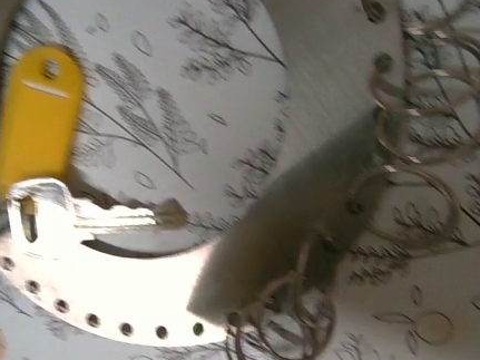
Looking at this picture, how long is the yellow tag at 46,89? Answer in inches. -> Looks like 1.5 inches.
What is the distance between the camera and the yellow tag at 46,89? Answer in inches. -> Estimated at 4.9 inches.
